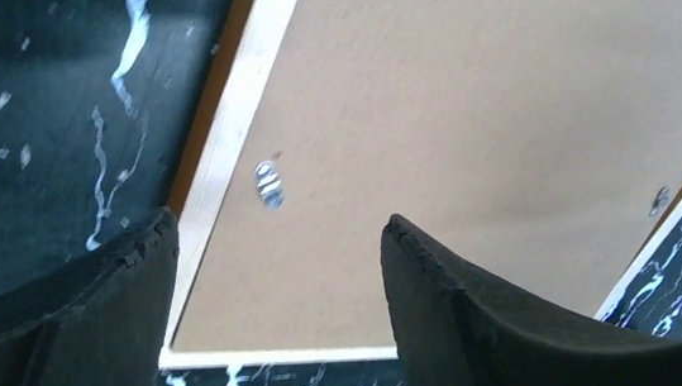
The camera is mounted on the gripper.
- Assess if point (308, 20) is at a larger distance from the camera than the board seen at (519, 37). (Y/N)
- N
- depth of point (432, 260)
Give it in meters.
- I'd estimate 0.109 m.
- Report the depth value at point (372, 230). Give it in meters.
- About 0.274 m from the camera.
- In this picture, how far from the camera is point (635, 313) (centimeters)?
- 49.6 cm, roughly.
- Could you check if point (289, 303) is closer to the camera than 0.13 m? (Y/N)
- N
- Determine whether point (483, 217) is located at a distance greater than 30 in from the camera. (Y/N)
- N
